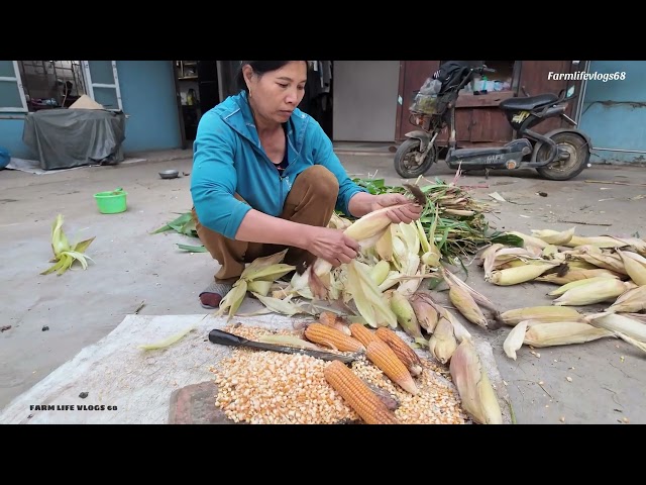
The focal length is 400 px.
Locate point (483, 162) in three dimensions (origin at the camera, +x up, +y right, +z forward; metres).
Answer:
(1.02, 2.05, 5.09)

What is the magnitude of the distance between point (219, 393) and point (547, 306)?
1.44 metres

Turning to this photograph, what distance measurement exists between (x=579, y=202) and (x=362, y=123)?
5826mm

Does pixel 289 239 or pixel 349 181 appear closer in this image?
pixel 289 239

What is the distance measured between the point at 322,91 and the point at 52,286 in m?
7.99

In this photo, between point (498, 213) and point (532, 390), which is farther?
point (498, 213)

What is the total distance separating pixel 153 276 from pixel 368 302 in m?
1.38

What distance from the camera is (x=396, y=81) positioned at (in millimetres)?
8602

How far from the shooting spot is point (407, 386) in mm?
1304

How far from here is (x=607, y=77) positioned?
601 centimetres

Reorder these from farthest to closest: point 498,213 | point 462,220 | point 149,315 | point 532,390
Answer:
point 498,213 > point 462,220 > point 149,315 > point 532,390

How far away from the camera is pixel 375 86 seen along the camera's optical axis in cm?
876

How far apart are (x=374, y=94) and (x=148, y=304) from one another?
7917 mm

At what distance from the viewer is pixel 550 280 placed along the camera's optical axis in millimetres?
2209

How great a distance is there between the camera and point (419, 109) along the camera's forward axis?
213 inches

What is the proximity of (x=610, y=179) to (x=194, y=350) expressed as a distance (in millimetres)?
5766

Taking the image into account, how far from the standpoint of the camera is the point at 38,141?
6.11m

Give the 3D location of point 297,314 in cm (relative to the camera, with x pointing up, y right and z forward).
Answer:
(-33, -12, 183)

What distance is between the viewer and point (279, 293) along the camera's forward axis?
6.40ft

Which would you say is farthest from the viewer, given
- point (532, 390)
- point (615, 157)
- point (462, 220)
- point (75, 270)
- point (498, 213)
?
point (615, 157)

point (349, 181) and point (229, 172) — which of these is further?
point (349, 181)

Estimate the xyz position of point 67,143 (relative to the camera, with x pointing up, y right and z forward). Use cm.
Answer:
(156, -405, 634)

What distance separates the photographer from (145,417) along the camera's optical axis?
1.23 meters
